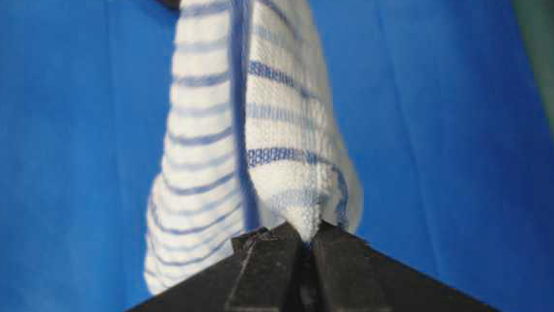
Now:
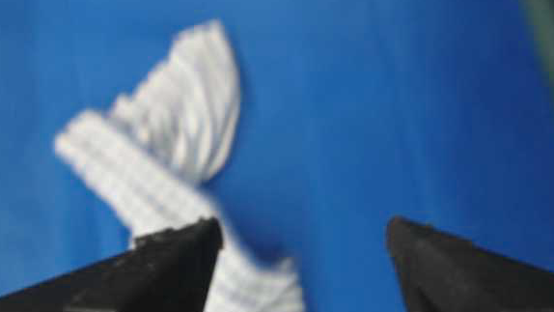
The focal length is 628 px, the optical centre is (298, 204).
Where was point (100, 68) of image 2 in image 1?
[125, 150]
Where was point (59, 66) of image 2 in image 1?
[86, 149]
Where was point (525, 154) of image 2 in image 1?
[530, 229]
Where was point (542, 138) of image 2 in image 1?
[547, 214]
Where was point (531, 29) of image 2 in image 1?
[533, 110]
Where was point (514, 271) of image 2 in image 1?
on the gripper
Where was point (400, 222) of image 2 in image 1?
on the gripper
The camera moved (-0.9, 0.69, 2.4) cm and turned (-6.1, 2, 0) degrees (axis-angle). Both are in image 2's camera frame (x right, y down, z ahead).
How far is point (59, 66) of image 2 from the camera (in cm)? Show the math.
Match in image 1: (86, 149)
Lens distortion: small
With the camera's turn undone = (86, 149) rotated by (6.1, -2, 0) degrees = (58, 80)
Disparity in y = 80 − 66 = 14 px
Pixels from centre = 80 − 204 = -124 px
Depth = (focal length × move down − pixels from centre × move ahead) ÷ disparity = (628 × 0.69 − (-124) × 2.4) ÷ 14 = (433.32 − (-297.6)) ÷ 14 = 730.92 ÷ 14 = 52.2 cm
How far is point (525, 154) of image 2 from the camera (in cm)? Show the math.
Match in image 1: (530, 229)
Lens distortion: small
With the camera's turn undone = (530, 229) rotated by (6.1, -2, 0) degrees = (506, 162)
Disparity in x = 506 − 525 = -19 px
Pixels from centre = 506 − 298 = 208 px
Depth = (focal length × move right − pixels from centre × move ahead) ÷ disparity = (628 × (-0.9) − 208 × 2.4) ÷ (-19) = (-565.2 − 499.2) ÷ (-19) = -1064.4 ÷ (-19) = 56.0 cm
